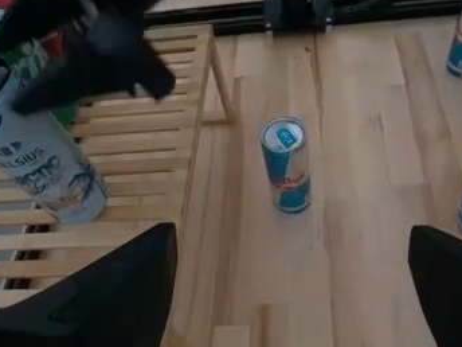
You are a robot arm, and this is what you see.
Imagine looking back at the camera from the far side of the scene. Would the green can at pixel (34, 55) be on your right or left compared to the blue-and-silver can at pixel (284, 133)?
Right.
Suppose a light puff of air blows the green can at pixel (34, 55) slightly toward the camera's left. Do the green can at pixel (34, 55) and the blue-and-silver can at pixel (284, 133) end up closer together or further apart?
Further apart.
Taking image rows numbered from the top, is the row of the green can at pixel (34, 55) minus the row of the blue-and-silver can at pixel (284, 133) negative or positive?
Negative.
